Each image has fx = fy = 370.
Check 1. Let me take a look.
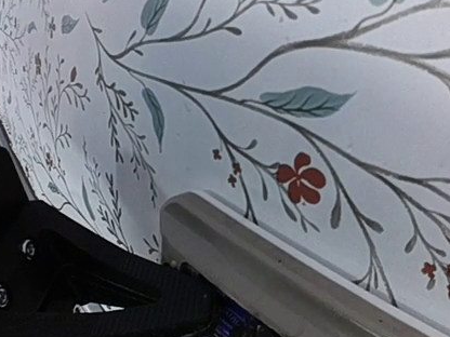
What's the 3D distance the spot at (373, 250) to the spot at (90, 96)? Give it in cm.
It's about 16 cm.

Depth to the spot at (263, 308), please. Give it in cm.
The spot at (263, 308) sits about 9 cm away.

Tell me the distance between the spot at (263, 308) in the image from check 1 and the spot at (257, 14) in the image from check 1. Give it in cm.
Just about 8 cm.

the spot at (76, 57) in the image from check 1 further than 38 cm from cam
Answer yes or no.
no

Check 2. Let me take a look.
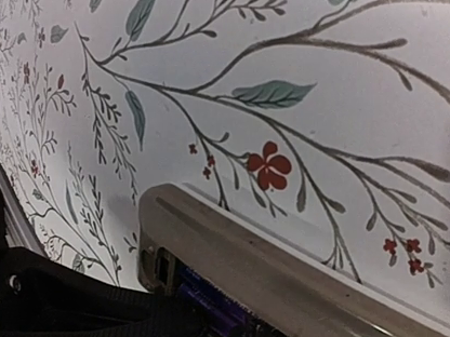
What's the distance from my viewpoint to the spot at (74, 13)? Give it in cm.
Somewhere near 19 cm.

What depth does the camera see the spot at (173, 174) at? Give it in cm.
That's 14 cm.

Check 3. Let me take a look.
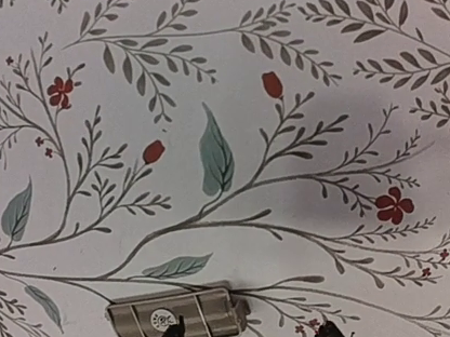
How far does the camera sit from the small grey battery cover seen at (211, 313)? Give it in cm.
That's 14 cm.

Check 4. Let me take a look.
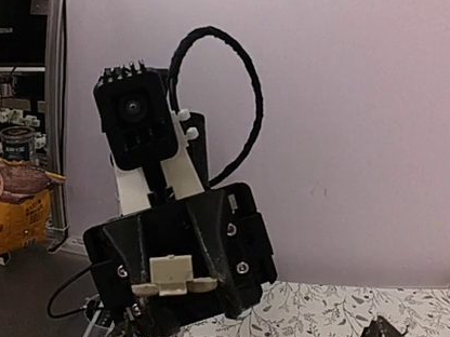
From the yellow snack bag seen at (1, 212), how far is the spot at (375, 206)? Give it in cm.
About 78 cm, straight-line.

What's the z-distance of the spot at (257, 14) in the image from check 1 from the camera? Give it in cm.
That's 10 cm.

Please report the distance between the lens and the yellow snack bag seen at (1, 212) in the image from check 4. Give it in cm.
Close to 63 cm.

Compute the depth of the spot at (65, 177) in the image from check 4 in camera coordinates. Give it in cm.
About 74 cm.

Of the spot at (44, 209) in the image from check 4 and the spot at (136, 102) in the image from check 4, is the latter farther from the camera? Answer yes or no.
no

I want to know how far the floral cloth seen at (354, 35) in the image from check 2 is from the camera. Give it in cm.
Roughly 8 cm from the viewpoint.

